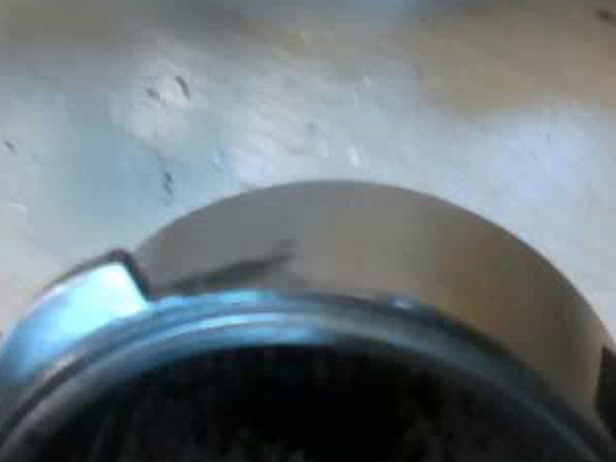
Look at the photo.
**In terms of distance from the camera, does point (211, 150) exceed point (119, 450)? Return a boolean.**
True

